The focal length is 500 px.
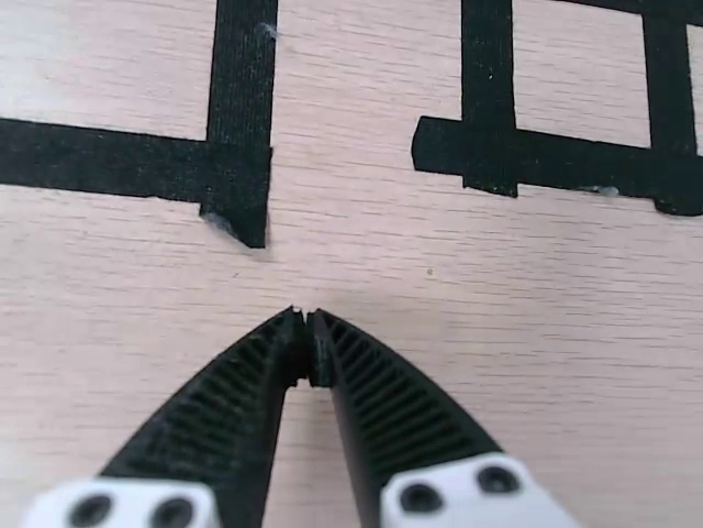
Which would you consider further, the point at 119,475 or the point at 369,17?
the point at 369,17

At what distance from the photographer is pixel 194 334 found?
0.14 meters

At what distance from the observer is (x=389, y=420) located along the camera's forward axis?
93 mm

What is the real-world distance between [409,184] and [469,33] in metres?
0.06

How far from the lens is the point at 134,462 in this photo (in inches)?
3.28

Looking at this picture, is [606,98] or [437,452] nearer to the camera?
[437,452]

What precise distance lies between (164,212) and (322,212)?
45mm

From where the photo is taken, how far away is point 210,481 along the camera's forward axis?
0.08 metres

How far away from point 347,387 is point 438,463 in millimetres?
26

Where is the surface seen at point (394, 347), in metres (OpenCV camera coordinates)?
(0.015, 0.026, 0.145)

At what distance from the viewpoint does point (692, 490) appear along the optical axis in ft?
0.50

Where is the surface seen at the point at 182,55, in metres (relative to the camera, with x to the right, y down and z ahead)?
(-0.048, -0.060, 0.149)

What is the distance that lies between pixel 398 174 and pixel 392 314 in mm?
43

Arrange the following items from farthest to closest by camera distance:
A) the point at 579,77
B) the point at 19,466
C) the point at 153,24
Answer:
the point at 579,77
the point at 153,24
the point at 19,466

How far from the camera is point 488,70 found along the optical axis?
166 millimetres

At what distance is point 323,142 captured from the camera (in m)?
0.15

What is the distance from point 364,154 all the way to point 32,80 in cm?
9.7

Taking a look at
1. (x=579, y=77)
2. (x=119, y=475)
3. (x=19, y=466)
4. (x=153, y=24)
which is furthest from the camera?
(x=579, y=77)

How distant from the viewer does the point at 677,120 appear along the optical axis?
174 mm

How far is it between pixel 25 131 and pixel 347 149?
90 millimetres

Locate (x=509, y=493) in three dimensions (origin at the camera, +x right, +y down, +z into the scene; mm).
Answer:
(25, 36, 76)

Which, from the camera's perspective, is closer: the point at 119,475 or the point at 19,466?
the point at 119,475

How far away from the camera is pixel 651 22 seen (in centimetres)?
18.0
